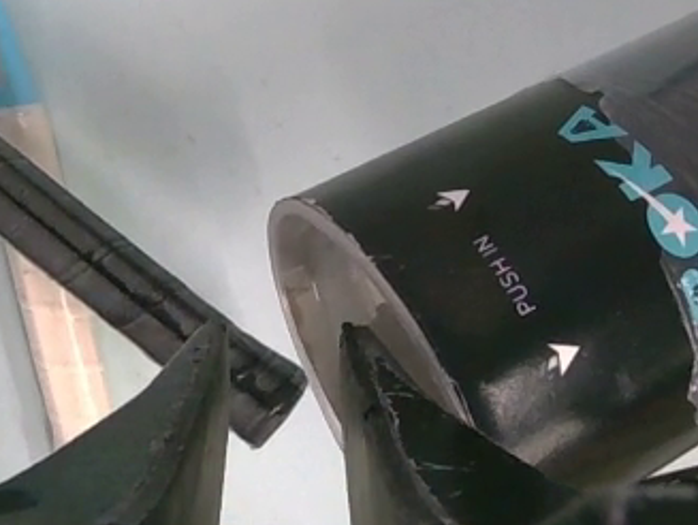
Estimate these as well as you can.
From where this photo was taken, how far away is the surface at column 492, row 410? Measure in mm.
121 mm
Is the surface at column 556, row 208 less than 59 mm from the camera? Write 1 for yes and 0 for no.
0
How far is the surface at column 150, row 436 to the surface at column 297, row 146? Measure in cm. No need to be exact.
24 cm
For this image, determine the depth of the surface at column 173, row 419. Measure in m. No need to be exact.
0.10 m
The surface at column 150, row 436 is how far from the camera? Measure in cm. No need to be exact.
9 cm
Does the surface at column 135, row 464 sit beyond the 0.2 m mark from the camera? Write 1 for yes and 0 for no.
0
